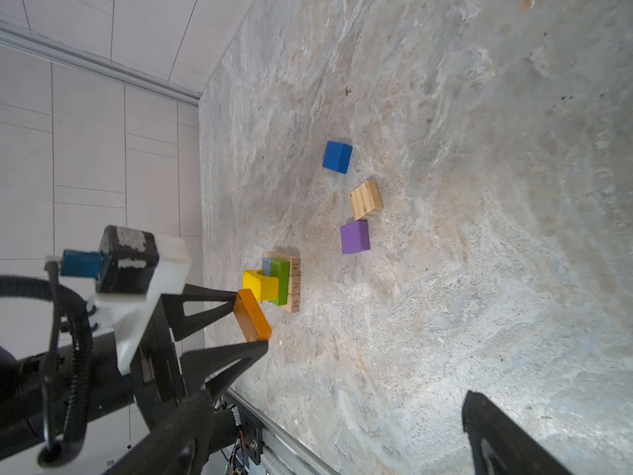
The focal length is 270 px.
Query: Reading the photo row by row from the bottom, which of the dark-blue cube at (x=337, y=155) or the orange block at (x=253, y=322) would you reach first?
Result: The orange block
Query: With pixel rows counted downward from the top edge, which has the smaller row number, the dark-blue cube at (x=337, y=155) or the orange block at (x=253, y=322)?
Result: The dark-blue cube
